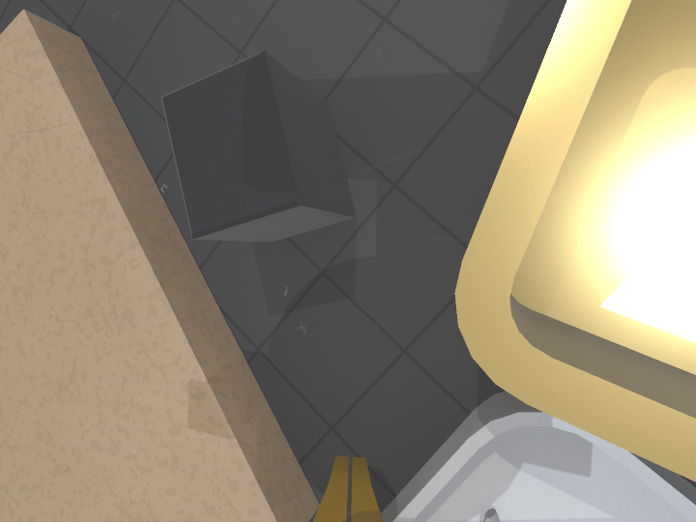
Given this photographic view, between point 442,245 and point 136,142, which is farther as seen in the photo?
point 136,142

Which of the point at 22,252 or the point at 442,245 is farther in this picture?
the point at 22,252

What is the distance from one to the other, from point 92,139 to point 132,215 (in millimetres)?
28

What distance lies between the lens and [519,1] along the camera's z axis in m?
0.12

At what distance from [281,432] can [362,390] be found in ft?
0.10

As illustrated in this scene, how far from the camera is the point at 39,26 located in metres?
0.15

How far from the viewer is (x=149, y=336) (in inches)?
5.26

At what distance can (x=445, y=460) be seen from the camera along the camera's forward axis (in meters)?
0.11

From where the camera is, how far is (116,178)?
14.2 centimetres

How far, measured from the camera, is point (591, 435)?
9.9 centimetres

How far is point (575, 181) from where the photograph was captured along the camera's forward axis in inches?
4.49

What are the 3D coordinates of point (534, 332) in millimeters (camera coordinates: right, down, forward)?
(33, 13, 80)

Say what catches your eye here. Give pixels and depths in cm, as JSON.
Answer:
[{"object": "box", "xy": [113, 324], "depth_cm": 13.8}]

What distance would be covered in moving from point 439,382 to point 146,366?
0.09 m

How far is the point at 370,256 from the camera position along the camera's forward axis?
0.442 ft

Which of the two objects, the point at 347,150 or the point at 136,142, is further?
the point at 136,142

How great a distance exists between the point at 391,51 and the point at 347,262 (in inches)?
2.47

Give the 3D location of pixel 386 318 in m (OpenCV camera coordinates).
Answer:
(0.011, 0.017, 0.134)
